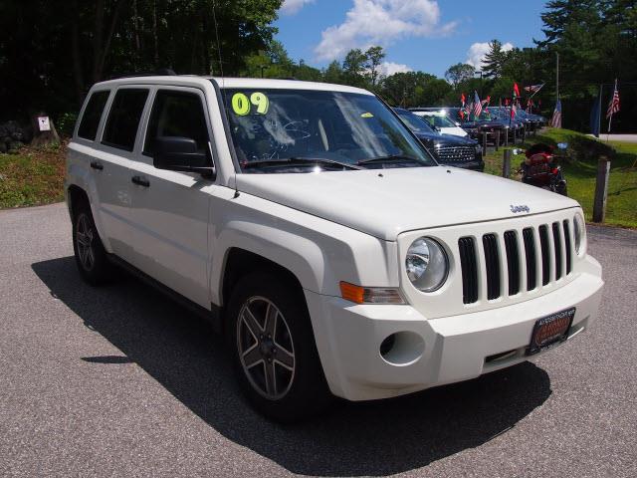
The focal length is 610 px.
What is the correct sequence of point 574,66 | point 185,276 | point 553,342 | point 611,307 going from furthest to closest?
point 574,66, point 611,307, point 185,276, point 553,342

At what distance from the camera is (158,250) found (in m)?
4.46

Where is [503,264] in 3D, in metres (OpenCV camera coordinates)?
(0.94, 0.13, 3.13)

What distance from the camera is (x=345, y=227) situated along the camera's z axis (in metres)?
2.99

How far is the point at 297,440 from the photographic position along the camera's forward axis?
3305 millimetres

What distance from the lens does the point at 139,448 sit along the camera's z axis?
321 cm

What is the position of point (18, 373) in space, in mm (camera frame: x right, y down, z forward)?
(-2032, 913, 4160)

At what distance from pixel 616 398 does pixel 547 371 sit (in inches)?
19.3

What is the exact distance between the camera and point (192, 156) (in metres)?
3.73

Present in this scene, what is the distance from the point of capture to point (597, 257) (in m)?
7.71

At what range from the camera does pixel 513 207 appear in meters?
3.33

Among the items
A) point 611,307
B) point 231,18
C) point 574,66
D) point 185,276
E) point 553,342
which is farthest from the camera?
point 574,66

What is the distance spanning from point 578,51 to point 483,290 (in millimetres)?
77730

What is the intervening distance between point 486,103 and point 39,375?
36482 mm

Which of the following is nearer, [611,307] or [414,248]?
[414,248]

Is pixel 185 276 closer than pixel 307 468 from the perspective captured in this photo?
No

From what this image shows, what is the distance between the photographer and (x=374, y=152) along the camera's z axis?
430cm

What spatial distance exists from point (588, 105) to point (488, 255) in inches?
2952

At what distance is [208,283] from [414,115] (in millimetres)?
12816

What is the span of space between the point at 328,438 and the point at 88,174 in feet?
11.8

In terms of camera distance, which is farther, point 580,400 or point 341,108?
point 341,108

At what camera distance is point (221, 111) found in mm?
4000

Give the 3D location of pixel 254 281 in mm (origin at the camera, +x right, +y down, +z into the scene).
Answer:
(-359, 237, 3436)
